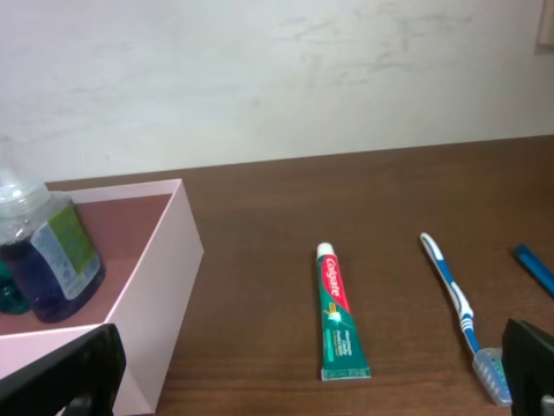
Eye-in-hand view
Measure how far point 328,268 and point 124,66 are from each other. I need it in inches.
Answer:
My estimate is 17.9 in.
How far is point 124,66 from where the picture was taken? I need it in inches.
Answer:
I'd say 22.8 in.
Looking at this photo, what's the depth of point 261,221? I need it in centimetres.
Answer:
47.3 cm.
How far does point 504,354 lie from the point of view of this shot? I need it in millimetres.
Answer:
Roughly 80 mm from the viewpoint.
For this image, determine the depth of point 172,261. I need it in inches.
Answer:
Its depth is about 13.1 in.
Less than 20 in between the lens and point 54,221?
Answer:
Yes
